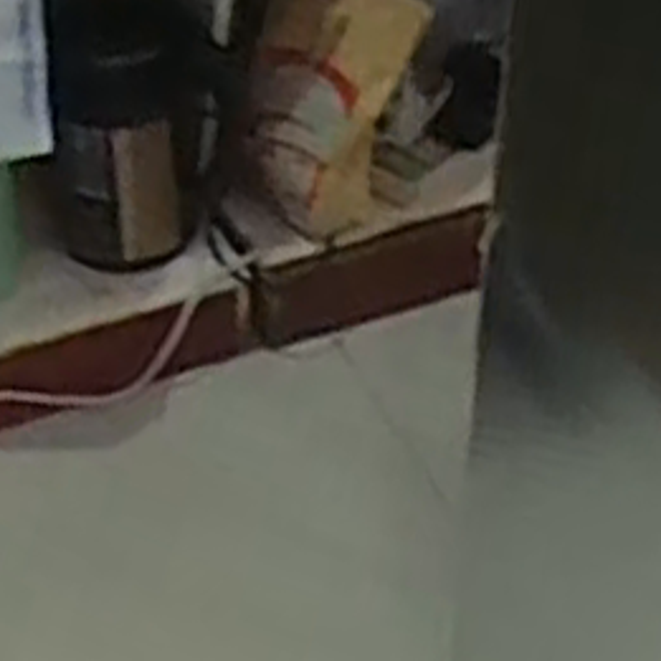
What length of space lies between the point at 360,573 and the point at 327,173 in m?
0.498

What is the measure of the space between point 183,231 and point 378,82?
0.262 m

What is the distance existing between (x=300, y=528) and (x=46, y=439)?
1.208 feet

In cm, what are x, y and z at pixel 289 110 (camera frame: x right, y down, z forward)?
(-4.3, -23.0, 179.2)

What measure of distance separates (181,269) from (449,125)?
349 mm

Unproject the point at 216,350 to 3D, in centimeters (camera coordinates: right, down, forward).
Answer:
(-13.3, 2.4, 196.7)

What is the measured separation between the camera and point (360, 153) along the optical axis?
185.7cm

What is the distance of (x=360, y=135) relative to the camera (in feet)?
6.056

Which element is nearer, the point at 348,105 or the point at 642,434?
the point at 642,434

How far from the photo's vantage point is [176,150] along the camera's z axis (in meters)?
1.743

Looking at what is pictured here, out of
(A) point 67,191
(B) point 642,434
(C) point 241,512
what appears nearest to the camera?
(B) point 642,434

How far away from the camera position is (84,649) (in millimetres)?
1485

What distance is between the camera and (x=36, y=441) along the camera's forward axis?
175.4cm

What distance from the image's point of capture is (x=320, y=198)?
6.101 ft

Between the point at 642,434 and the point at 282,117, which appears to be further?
the point at 282,117

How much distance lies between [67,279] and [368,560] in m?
0.520

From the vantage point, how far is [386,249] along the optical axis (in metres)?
2.004

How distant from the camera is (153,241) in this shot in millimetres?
1849

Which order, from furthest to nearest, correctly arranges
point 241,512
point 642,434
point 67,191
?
1. point 67,191
2. point 241,512
3. point 642,434

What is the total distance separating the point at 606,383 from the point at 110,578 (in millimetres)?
802

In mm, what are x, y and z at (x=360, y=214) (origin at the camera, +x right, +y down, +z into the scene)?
(33, -129, 1904)

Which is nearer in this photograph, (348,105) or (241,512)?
(241,512)

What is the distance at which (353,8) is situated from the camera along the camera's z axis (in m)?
1.748
